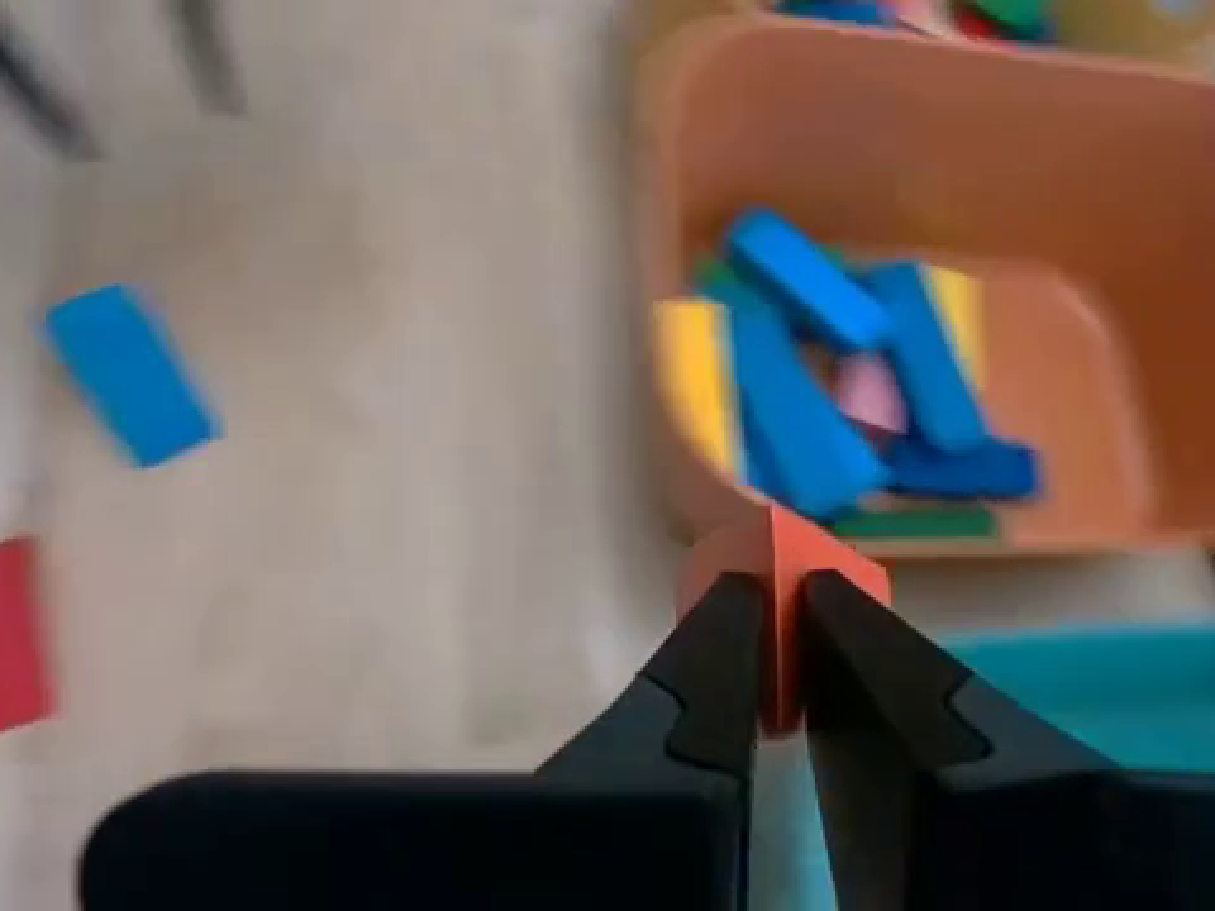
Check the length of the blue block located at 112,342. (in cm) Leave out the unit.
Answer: 6.7
